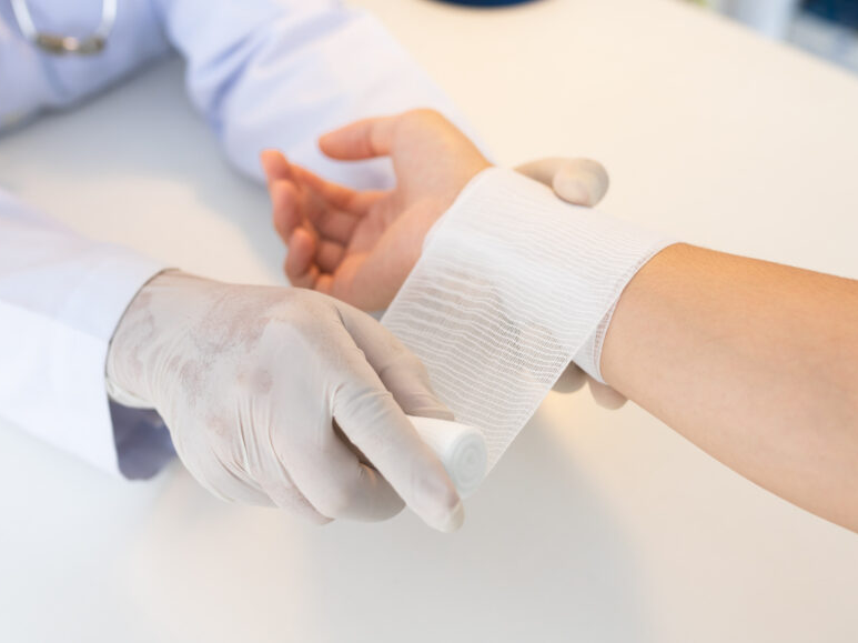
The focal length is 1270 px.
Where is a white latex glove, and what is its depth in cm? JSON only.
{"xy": [284, 401], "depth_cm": 49.3}
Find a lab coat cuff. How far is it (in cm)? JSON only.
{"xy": [88, 367], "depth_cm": 56.1}
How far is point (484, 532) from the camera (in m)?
0.55
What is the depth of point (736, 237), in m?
0.68
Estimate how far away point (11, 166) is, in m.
0.73
